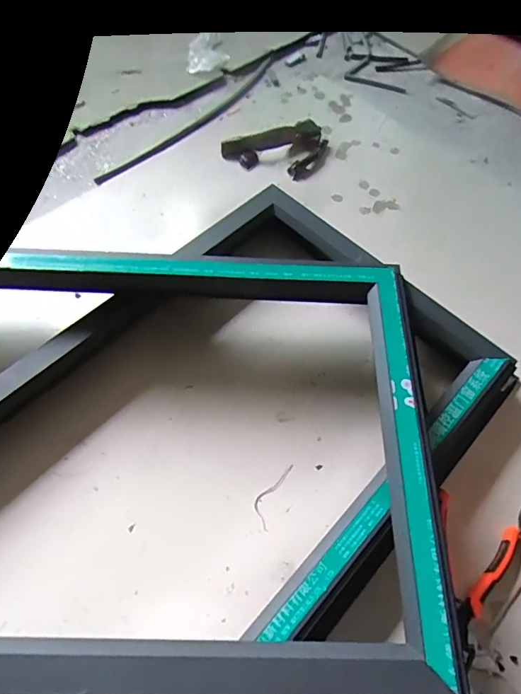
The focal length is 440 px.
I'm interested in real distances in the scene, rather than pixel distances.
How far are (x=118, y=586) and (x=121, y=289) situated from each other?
1.141 ft

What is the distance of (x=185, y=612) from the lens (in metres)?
0.469

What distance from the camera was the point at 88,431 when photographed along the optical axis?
0.555 meters

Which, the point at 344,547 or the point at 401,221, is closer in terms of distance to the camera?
the point at 344,547

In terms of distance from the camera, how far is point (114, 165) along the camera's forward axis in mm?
782

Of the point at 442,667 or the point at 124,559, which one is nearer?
the point at 442,667

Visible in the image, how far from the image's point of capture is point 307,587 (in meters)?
0.424

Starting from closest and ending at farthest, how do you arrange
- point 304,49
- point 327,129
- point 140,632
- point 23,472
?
1. point 140,632
2. point 23,472
3. point 327,129
4. point 304,49

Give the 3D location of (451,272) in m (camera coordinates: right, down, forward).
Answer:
(0.400, -0.155, 0.917)

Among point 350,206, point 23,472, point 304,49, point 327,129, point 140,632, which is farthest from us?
point 304,49

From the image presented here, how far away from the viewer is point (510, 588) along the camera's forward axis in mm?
498

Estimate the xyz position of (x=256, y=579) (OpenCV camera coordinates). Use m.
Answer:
(-0.004, 0.256, 0.486)

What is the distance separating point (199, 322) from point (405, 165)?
0.541 m

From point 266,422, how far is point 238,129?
0.577 metres

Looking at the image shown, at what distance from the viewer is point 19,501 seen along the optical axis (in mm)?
521

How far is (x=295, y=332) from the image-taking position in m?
0.632

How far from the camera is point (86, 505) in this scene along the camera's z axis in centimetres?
51.7

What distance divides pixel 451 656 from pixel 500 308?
808mm

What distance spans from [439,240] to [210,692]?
2.689ft

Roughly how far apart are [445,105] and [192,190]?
53.5cm

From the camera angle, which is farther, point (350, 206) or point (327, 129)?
point (327, 129)

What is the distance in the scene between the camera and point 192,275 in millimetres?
516

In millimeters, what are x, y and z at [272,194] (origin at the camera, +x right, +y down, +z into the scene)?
(19, -230, 665)
